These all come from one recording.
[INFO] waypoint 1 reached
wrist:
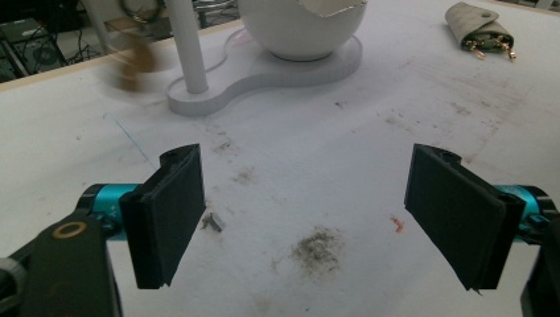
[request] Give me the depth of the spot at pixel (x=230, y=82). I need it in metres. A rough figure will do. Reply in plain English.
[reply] By my estimate, the spot at pixel (x=230, y=82) is 0.28 m from the camera.
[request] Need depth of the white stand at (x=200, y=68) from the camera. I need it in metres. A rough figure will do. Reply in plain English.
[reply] Looking through the camera, the white stand at (x=200, y=68) is about 0.26 m away.
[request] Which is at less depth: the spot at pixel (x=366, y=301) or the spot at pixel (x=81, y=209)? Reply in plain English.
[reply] Between the spot at pixel (x=366, y=301) and the spot at pixel (x=81, y=209), the lens is nearest to the spot at pixel (x=81, y=209).
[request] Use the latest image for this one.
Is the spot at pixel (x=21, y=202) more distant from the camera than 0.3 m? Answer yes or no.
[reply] no
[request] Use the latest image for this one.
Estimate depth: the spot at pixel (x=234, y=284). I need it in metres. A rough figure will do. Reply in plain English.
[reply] Seen from the camera, the spot at pixel (x=234, y=284) lies at a depth of 0.15 m.
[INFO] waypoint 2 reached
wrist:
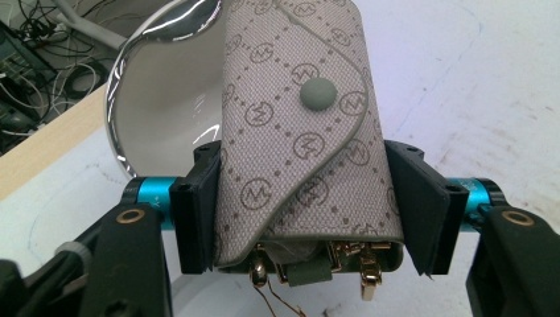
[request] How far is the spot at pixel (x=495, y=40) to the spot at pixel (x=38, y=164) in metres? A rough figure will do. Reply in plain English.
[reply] From the spot at pixel (x=495, y=40) to the spot at pixel (x=38, y=164) it is 0.43 m.
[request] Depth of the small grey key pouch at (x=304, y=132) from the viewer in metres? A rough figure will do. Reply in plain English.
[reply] From the lens, the small grey key pouch at (x=304, y=132) is about 0.07 m away.
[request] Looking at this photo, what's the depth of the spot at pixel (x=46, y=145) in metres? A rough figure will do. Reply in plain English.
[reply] The z-distance from the camera to the spot at pixel (x=46, y=145) is 0.28 m.
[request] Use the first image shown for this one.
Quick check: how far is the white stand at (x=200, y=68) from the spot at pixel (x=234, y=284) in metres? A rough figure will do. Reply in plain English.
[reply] As the crow flies, the white stand at (x=200, y=68) to the spot at pixel (x=234, y=284) is 0.19 m.
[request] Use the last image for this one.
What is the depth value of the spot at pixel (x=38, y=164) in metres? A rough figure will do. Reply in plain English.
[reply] Measured from the camera, the spot at pixel (x=38, y=164) is 0.27 m away.
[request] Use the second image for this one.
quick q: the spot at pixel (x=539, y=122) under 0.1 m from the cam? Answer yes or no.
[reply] no
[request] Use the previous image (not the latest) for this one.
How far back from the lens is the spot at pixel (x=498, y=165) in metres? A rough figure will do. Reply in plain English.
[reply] Along the camera's viewing axis, the spot at pixel (x=498, y=165) is 0.22 m out.
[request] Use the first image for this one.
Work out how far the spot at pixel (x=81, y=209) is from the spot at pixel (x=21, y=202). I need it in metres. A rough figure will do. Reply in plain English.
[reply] Straight-line distance, the spot at pixel (x=81, y=209) to the spot at pixel (x=21, y=202): 0.16 m.
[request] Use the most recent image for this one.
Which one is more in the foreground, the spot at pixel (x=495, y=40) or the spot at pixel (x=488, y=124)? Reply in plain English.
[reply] Of the spot at pixel (x=495, y=40) and the spot at pixel (x=488, y=124), the one in front from the camera's view is the spot at pixel (x=488, y=124).
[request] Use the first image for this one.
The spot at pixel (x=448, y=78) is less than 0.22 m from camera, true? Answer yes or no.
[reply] no
